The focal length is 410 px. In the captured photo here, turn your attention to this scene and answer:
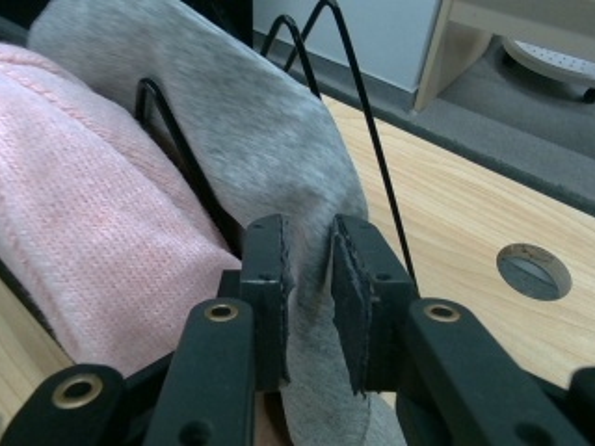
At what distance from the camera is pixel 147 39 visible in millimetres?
102

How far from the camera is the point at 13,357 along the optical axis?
24.2 cm

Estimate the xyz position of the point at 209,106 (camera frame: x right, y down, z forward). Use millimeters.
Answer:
(-24, -31, 107)

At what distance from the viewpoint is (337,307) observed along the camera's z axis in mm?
97

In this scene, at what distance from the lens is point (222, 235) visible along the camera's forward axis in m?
0.126

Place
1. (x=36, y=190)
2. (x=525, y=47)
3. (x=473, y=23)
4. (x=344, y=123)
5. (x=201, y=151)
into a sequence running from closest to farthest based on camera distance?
(x=36, y=190)
(x=201, y=151)
(x=344, y=123)
(x=473, y=23)
(x=525, y=47)

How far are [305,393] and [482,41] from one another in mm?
1833

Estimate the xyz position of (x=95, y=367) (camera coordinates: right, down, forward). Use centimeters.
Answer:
(-3.0, 2.1, 5.8)

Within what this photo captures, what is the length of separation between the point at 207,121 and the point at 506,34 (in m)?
1.303

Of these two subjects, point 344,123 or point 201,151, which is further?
point 344,123

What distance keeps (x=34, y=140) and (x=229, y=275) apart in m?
0.056

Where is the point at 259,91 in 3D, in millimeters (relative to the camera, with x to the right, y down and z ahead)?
(-10, -35, 109)

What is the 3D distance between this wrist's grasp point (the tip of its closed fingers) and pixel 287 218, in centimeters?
0.9

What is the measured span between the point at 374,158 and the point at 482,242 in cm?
11.9

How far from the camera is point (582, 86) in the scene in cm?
145.5

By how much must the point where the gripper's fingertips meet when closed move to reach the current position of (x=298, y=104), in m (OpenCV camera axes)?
(-0.002, -0.039, 0.000)

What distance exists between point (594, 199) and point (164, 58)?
1.380 meters

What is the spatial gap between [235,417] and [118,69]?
10.2cm

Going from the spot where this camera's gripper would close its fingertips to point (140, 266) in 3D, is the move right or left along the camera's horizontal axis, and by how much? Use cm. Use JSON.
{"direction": "left", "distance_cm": 4.2}

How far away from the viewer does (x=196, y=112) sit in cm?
10.7

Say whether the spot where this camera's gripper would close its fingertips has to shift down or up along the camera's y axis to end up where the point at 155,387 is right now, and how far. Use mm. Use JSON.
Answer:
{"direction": "down", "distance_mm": 20}

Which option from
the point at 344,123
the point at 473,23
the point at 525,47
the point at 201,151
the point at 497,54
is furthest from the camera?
the point at 497,54

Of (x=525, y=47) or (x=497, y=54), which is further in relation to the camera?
(x=497, y=54)

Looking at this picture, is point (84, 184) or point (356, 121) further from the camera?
point (356, 121)

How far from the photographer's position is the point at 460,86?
1.559 m

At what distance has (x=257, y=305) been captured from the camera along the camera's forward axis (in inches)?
2.99

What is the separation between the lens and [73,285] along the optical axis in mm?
91
